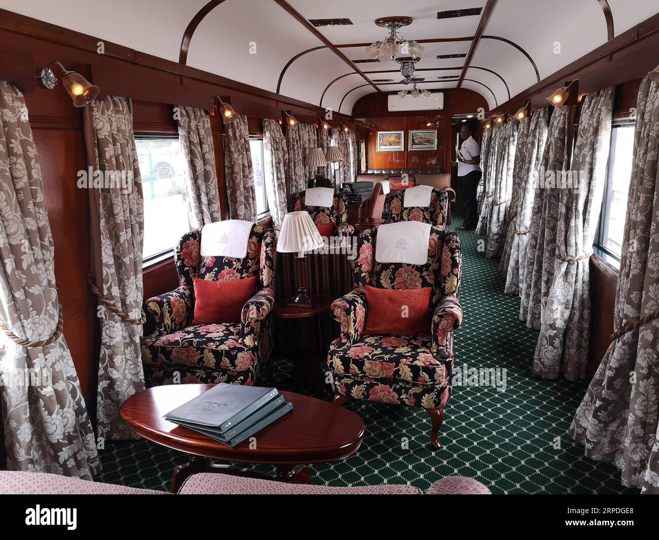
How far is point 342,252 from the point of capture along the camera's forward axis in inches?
161

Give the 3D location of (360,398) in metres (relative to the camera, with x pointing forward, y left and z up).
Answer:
(3.12, -0.19, -0.81)

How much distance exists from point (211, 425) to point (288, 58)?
17.5ft

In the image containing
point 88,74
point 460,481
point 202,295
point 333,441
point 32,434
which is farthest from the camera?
point 202,295

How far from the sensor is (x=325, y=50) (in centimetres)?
641

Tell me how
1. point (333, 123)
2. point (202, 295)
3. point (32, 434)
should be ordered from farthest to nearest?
point (333, 123) > point (202, 295) > point (32, 434)

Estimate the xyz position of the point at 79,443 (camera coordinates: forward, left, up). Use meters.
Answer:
(2.76, 1.40, -0.98)

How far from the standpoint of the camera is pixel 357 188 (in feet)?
31.8

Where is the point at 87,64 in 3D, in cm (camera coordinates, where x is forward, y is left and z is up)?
(300, 147, 125)

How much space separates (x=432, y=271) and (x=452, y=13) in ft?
9.32

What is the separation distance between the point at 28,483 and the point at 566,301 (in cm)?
366

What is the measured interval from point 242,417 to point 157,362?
4.84 feet

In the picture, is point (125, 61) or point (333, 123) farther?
point (333, 123)

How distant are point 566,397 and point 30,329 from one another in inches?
136

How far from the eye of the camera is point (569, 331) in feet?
12.4

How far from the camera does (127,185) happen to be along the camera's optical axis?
321cm

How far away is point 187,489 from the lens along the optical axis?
1.04 m

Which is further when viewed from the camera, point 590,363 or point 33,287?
point 590,363

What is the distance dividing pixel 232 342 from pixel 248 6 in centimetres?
273

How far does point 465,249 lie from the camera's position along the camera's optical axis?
8.70m

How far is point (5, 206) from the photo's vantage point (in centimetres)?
230

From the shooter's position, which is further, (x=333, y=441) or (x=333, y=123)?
(x=333, y=123)
